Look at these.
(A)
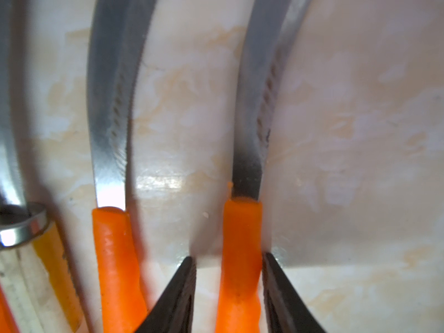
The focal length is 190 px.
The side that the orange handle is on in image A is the left.
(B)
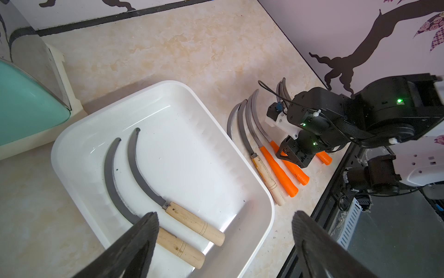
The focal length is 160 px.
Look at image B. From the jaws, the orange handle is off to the right as seen in the photo.
